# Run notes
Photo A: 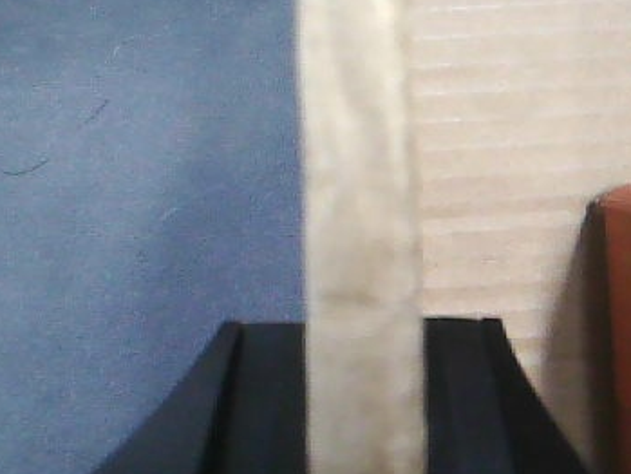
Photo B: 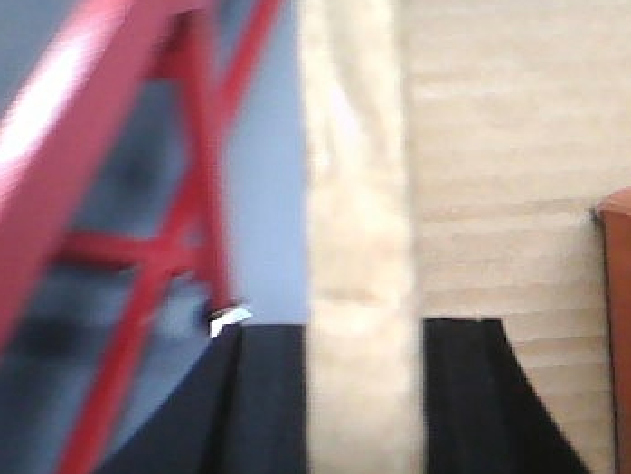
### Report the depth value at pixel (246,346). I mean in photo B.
0.11 m

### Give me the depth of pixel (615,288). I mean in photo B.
0.25 m

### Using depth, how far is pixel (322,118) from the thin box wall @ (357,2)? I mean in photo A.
0.01 m

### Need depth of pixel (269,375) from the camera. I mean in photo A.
0.10 m

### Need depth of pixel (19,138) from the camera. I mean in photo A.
0.66 m

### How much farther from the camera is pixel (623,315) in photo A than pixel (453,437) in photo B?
0.14 m

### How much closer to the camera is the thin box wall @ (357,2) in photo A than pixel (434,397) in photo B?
0.02 m

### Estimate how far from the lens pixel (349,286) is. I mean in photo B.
0.08 m

